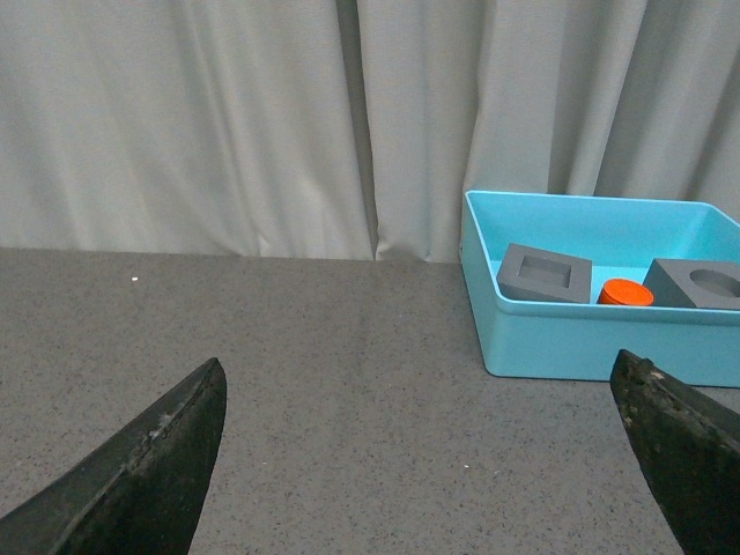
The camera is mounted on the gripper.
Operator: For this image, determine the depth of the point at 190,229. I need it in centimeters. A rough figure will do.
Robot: Around 63 centimeters.
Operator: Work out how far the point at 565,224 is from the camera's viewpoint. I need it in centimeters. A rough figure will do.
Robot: Approximately 62 centimeters.
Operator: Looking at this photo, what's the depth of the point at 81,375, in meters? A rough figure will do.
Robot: I'd say 0.46 meters.
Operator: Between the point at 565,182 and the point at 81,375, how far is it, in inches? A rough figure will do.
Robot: Approximately 24 inches.
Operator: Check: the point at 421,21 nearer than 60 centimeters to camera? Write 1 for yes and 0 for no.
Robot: 1
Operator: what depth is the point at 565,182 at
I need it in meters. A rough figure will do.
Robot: The depth is 0.61 meters.
